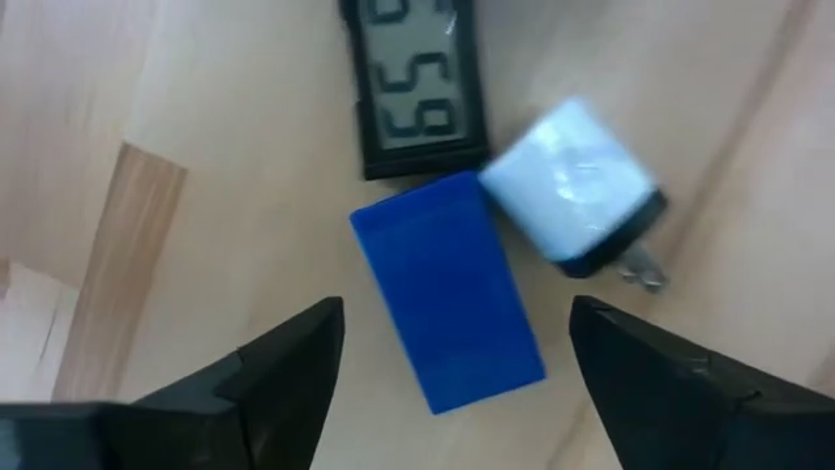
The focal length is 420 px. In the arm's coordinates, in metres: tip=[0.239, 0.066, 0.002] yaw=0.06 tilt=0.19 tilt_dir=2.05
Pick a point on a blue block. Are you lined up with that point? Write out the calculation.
Blue block: pixel (450, 290)
Going straight down, the gripper lands at: (460, 310)
Error right in the picture ≈ -0.003 m
Error up in the picture ≈ 0.005 m
Picture right, in the arm's axes = (cos(yaw), sin(yaw)) = (cos(0.06), sin(0.06)) = (0.998, 0.060)
Picture up, in the arm's axes = (-sin(yaw), cos(yaw)) = (-0.060, 0.998)
Move = error right × picture right + error up × picture up = -0.003 × (0.998, 0.060) + 0.005 × (-0.060, 0.998) = (-0.003, 0.005) m
New position = tip + move = (0.239, 0.066) + (-0.003, 0.005) = (0.236, 0.071) m
Distance to move = √((-0.003)² + 0.005²) = 0.006 m
Lined up (within 0.02 m)? 0.006 < 0.02, so yes
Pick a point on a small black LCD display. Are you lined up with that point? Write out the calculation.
Small black LCD display: pixel (420, 89)
Going straight down, the gripper lands at: (460, 310)
Error right in the picture ≈ -0.011 m
Error up in the picture ≈ 0.057 m
Picture right, in the arm's axes = (cos(yaw), sin(yaw)) = (cos(0.06), sin(0.06)) = (0.998, 0.060)
Picture up, in the arm's axes = (-sin(yaw), cos(yaw)) = (-0.060, 0.998)
Move = error right × picture right + error up × picture up = -0.011 × (0.998, 0.060) + 0.057 × (-0.060, 0.998) = (-0.014, 0.056) m
New position = tip + move = (0.239, 0.066) + (-0.014, 0.056) = (0.225, 0.122) m
Distance to move = √((-0.014)² + 0.056²) = 0.058 m
Lined up (within 0.02 m)? 0.058 ≥ 0.02, so no
